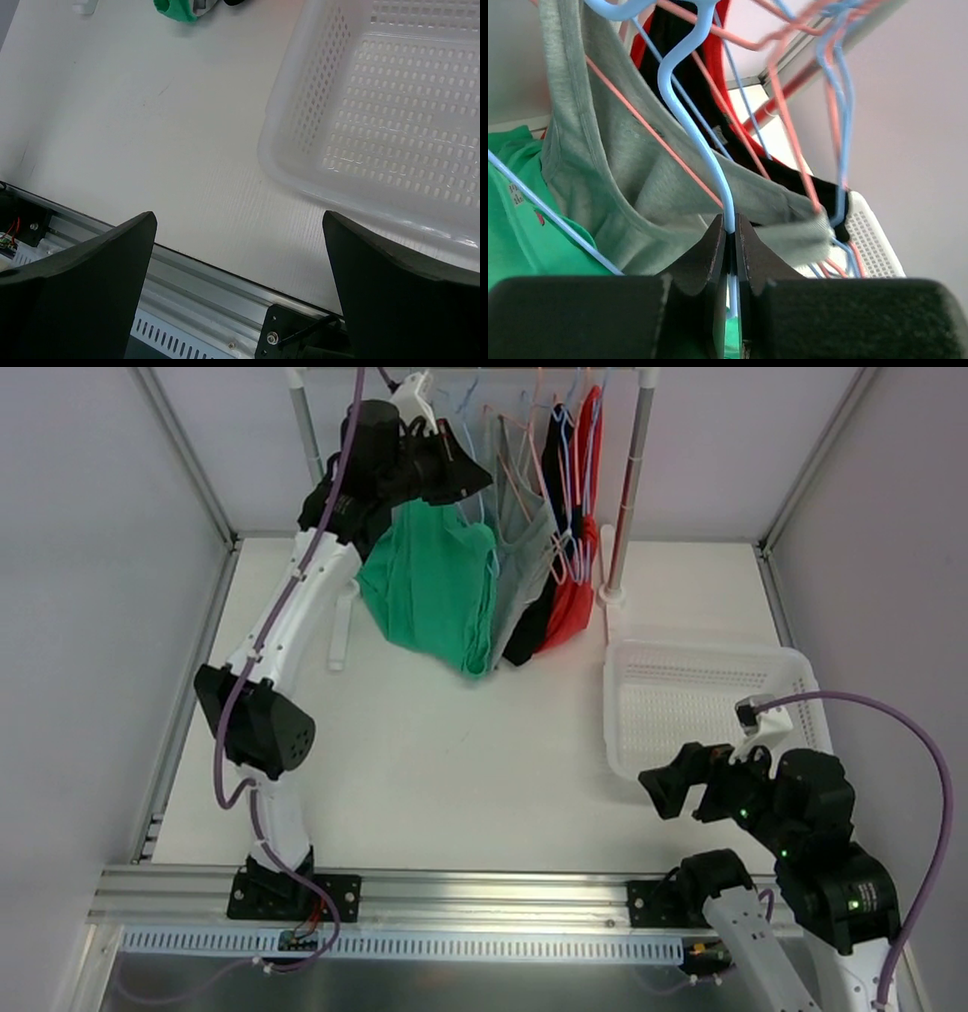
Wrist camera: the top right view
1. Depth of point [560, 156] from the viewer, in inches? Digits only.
12.2
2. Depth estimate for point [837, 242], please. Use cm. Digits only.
24.9
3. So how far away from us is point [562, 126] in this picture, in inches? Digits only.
10.6
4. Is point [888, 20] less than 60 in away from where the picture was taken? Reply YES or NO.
YES.
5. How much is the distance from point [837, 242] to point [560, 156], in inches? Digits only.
10.7
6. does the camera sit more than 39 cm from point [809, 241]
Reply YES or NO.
NO.
